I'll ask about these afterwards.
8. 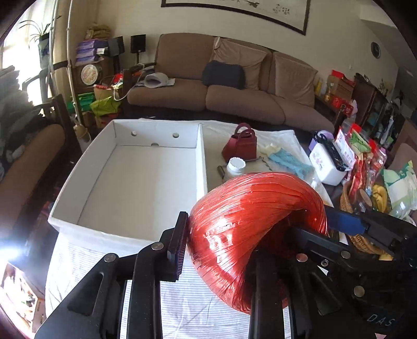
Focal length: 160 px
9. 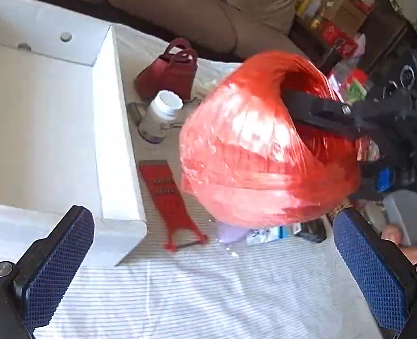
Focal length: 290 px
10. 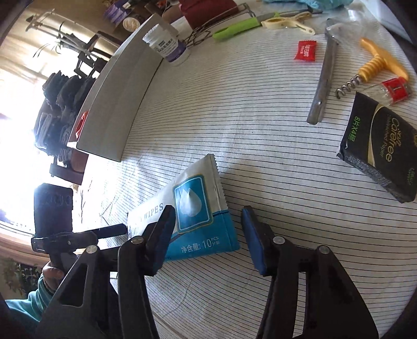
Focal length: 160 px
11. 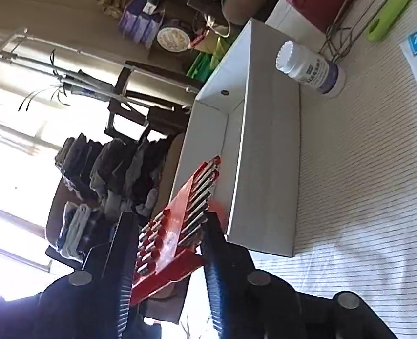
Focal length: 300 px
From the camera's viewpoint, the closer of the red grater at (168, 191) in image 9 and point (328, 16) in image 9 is the red grater at (168, 191) in image 9.
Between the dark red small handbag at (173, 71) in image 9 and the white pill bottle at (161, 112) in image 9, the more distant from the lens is the dark red small handbag.
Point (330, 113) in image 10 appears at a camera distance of 10.0 centimeters.
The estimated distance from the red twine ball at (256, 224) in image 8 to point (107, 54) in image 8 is 200.6 centimeters.
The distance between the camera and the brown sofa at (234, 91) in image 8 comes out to 118.2 centimeters.
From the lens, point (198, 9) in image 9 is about 117.0 centimeters away.
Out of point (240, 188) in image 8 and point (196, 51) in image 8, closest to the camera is point (240, 188) in image 8.
